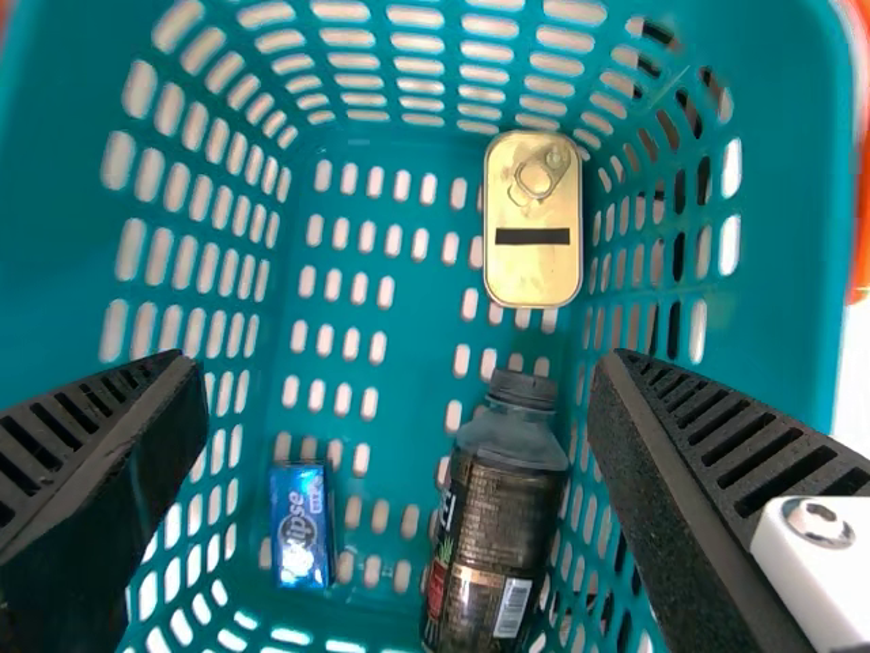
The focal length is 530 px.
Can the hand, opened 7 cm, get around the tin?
yep
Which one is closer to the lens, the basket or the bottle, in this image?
basket
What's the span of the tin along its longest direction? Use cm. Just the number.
10.1
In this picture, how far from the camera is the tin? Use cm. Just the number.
30.4
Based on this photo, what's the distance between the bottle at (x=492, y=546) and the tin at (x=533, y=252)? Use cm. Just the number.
16.3
